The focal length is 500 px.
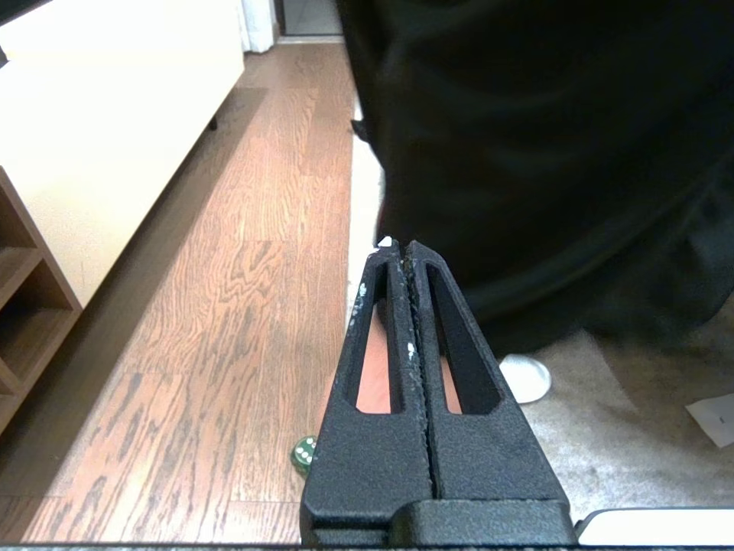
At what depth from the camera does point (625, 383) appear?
0.878m

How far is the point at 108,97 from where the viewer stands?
35.54 inches

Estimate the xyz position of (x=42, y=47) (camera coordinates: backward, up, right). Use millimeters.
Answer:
(-950, 440, -626)

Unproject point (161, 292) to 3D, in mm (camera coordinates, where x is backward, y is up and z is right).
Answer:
(-1075, -37, -446)

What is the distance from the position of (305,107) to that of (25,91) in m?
1.071

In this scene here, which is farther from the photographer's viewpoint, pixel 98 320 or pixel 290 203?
pixel 290 203

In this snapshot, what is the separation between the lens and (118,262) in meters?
1.142

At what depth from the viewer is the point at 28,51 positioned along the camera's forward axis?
0.936 meters

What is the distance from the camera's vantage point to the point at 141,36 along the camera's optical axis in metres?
1.015

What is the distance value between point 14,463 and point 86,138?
54.7 cm

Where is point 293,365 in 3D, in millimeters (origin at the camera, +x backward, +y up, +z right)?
(-928, -168, -138)

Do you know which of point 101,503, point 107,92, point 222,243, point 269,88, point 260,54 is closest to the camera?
point 101,503

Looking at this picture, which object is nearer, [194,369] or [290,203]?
[194,369]

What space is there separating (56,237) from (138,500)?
1.406 feet

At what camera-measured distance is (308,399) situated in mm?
870

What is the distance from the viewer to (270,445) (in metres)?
0.809

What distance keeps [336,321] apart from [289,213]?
0.406 metres

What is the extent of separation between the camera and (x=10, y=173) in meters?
0.682

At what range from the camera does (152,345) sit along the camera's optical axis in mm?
965

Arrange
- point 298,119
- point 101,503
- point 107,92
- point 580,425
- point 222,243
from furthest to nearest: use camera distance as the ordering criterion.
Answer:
point 298,119 > point 222,243 > point 107,92 > point 580,425 > point 101,503

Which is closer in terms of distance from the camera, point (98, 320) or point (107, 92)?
point (107, 92)

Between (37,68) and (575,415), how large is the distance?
1118mm

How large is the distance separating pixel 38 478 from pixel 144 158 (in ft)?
2.101
